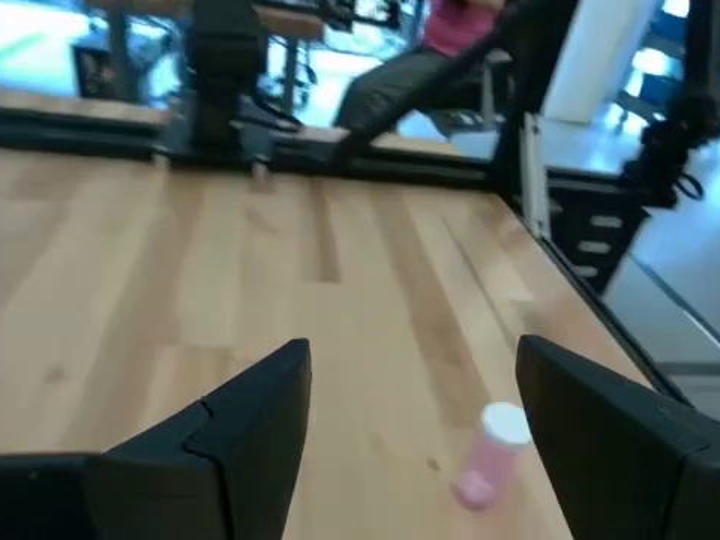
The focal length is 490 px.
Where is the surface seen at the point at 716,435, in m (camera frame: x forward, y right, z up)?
(0.061, 0.046, -0.021)

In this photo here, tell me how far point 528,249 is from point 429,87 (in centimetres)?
21.5

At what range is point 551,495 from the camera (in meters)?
0.279

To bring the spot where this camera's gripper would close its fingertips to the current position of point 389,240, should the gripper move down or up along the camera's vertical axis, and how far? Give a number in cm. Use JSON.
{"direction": "up", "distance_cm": 5.0}

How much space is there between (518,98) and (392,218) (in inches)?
8.44

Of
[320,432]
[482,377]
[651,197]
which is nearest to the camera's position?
[320,432]

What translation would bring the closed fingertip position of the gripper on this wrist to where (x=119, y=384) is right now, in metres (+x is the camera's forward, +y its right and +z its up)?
(0.188, -0.159, -0.050)

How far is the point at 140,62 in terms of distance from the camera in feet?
6.427

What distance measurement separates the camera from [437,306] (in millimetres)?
414

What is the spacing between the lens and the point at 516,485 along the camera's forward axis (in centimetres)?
28.1

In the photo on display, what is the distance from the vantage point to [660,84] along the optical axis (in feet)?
12.282

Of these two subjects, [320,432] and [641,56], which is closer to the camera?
[320,432]

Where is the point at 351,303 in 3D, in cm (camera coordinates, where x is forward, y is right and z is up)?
(40.0, -0.7, -2.8)

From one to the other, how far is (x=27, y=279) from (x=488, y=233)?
43.5 cm

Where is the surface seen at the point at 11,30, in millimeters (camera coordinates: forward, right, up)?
(3555, -2531, 1737)

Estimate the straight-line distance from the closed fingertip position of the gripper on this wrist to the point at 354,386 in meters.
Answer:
0.225

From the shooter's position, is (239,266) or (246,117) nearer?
(239,266)

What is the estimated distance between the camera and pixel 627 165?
70.5 centimetres

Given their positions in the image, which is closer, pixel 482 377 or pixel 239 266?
pixel 482 377

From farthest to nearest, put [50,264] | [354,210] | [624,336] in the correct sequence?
[354,210]
[624,336]
[50,264]

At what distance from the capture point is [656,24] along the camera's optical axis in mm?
3697

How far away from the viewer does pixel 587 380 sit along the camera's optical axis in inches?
3.15

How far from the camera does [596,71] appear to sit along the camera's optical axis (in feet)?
12.824

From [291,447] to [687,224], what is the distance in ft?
11.736

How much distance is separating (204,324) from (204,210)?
0.171m

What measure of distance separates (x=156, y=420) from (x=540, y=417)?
24.8 centimetres

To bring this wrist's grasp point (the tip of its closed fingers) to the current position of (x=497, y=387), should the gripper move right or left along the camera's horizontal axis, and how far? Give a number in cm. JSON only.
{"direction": "right", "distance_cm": 8.6}
